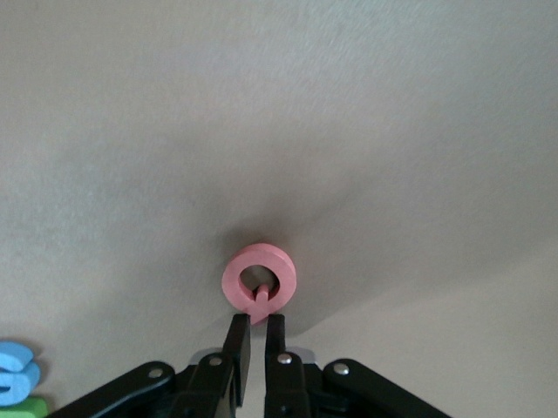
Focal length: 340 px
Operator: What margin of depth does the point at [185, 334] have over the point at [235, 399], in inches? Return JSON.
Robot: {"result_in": 1.7}
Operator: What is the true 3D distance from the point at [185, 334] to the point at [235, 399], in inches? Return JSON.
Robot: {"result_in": 2.1}
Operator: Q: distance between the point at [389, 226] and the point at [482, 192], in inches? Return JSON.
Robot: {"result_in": 1.7}
